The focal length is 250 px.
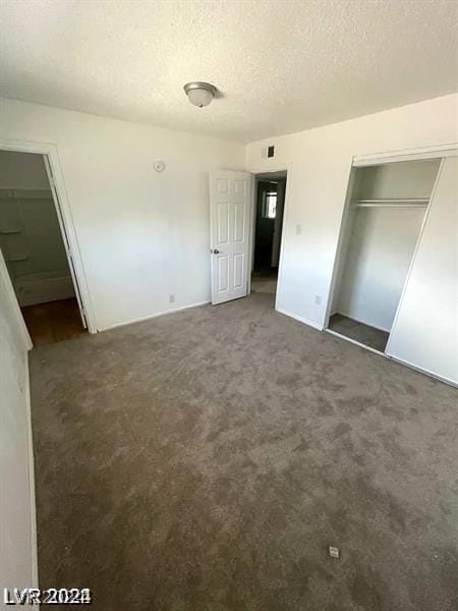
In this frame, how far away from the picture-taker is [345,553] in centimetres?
121

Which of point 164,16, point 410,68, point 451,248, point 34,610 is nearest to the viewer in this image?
point 34,610

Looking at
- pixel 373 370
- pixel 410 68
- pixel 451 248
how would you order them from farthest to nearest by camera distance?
1. pixel 373 370
2. pixel 451 248
3. pixel 410 68

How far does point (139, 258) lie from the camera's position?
10.8ft

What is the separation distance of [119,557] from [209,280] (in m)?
3.30

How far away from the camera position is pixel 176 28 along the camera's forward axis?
127 centimetres

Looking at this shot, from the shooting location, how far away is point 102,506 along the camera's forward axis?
1.38m

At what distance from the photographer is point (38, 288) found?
4.00 m

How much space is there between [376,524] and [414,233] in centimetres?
288

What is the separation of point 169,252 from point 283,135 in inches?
82.9

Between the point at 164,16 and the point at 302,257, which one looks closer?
the point at 164,16

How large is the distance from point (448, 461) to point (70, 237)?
380 cm

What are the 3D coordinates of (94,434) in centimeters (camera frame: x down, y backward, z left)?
(93, -181, 97)

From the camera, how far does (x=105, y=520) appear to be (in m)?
1.32

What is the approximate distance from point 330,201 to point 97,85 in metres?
2.43

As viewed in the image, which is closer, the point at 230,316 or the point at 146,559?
the point at 146,559

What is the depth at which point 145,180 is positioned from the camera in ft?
9.98

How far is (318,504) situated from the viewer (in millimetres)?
1405

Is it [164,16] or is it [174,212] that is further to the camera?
[174,212]

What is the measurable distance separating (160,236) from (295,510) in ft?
10.3

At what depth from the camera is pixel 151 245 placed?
3.34 metres

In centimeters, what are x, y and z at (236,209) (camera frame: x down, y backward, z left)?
(-145, -379, -12)

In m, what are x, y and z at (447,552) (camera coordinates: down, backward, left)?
(1.20, -1.23, -1.06)
